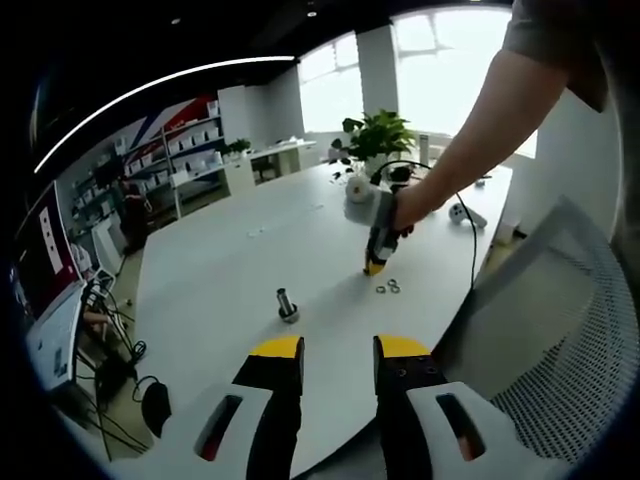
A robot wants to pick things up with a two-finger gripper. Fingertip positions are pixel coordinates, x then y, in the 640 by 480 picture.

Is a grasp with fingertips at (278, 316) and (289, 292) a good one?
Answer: Yes

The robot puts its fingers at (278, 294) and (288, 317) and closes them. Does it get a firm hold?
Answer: Yes

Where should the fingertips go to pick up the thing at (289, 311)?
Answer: [[277, 311], [293, 297]]

